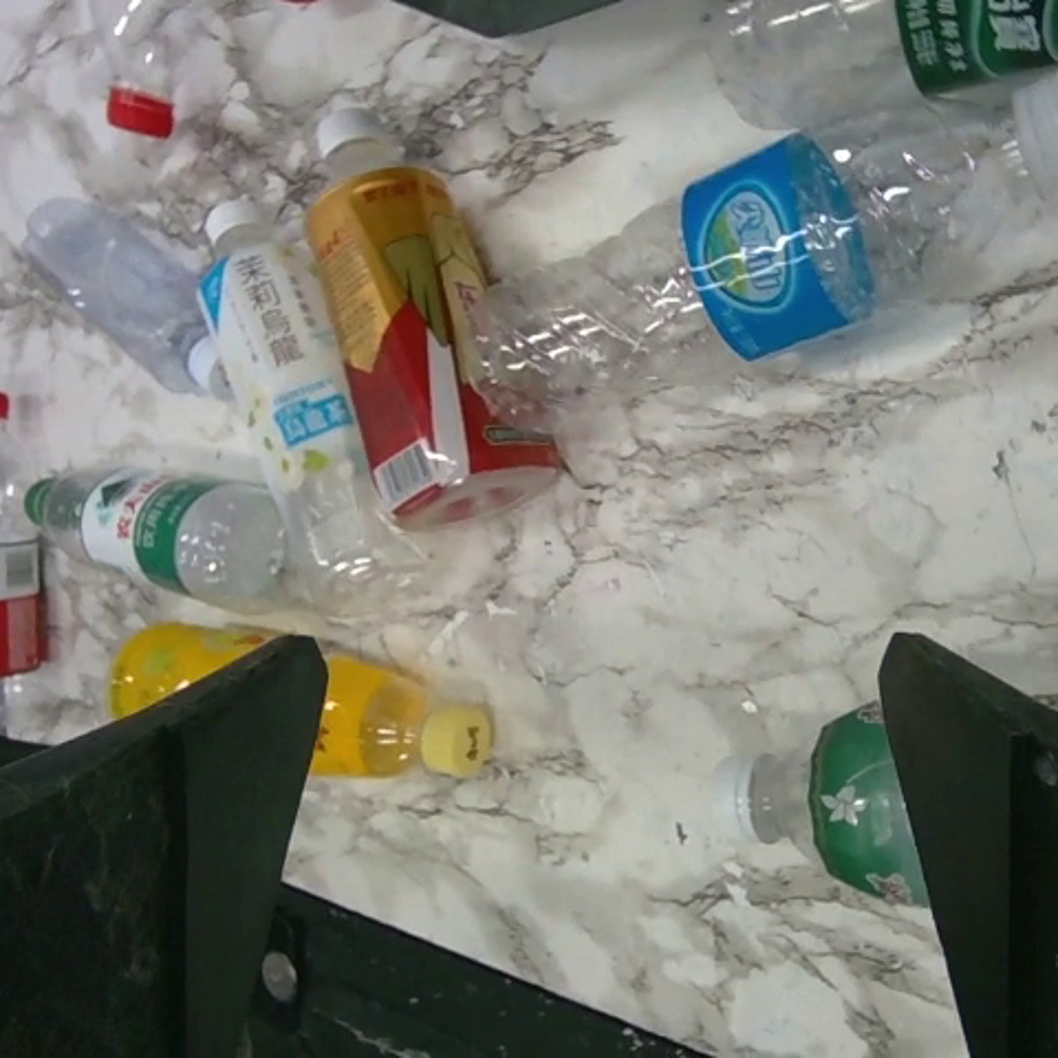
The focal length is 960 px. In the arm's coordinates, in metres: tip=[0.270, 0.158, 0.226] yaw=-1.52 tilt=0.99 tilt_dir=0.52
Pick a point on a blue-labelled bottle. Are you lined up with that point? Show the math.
Blue-labelled bottle: at (836, 230)
Going straight down, the gripper lands at: (966, 570)
Error right in the picture ≈ -0.023 m
Error up in the picture ≈ 0.105 m
Picture right, in the arm's axes = (cos(yaw), sin(yaw)) = (cos(-1.52), sin(-1.52)) = (0.051, -0.999)
Picture up, in the arm's axes = (-sin(yaw), cos(yaw)) = (0.999, 0.051)
Move = error right · picture right + error up · picture up = -0.023 · (0.051, -0.999) + 0.105 · (0.999, 0.051) = (0.104, 0.028) m
Target = tip + move = (0.270, 0.158) + (0.104, 0.028) = (0.374, 0.186) m
Distance to move = √(0.104² + 0.028²) = 0.108 m
Lined up (within 0.02 m)? 0.108 ≥ 0.02, so no
